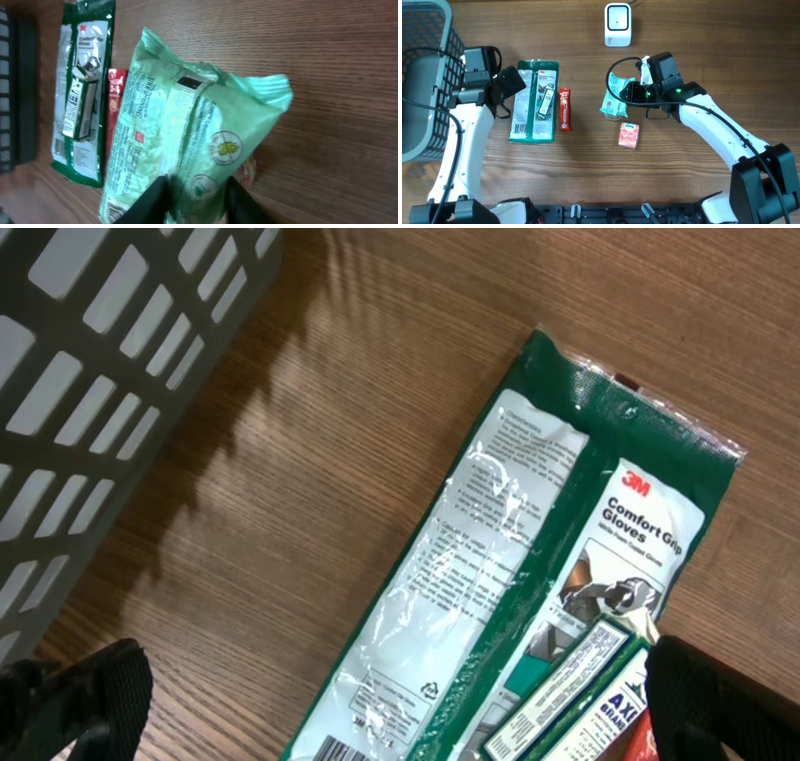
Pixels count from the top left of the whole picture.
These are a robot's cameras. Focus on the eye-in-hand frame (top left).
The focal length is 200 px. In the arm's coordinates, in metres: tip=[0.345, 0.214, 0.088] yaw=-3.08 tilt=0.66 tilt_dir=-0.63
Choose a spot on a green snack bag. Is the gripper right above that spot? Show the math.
Green snack bag: at (186, 118)
Where the gripper would land: (196, 185)
Error right in the image ≈ 0.003 m
Error up in the image ≈ 0.033 m
Image right, in the arm's axes = (cos(yaw), sin(yaw)) = (cos(-3.08), sin(-3.08)) = (-0.998, -0.062)
Image up, in the arm's axes = (-sin(yaw), cos(yaw)) = (0.062, -0.998)
Move = error right × image right + error up × image up = 0.003 × (-0.998, -0.062) + 0.033 × (0.062, -0.998) = (-0.001, -0.033) m
Target = tip + move = (0.345, 0.214) + (-0.001, -0.033) = (0.344, 0.181) m
Distance to move = √((-0.001)² + (-0.033)²) = 0.033 m
Lined up (within 0.02 m)? 0.033 ≥ 0.02, so no
